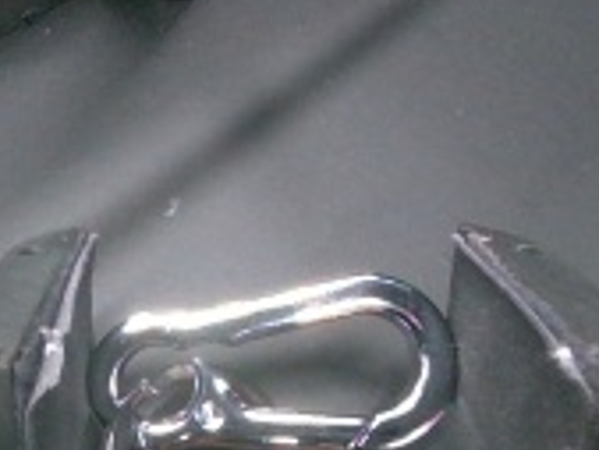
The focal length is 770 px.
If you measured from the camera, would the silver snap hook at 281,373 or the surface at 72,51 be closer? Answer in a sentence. I'd say the silver snap hook at 281,373.
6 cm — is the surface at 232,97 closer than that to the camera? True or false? False
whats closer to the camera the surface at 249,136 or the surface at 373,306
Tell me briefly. The surface at 373,306, by the look of it.
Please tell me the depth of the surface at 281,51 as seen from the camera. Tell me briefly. Depth: 14.9 cm.
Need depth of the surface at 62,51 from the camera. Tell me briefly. About 14.1 cm.
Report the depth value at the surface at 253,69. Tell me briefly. Roughly 14.6 cm.
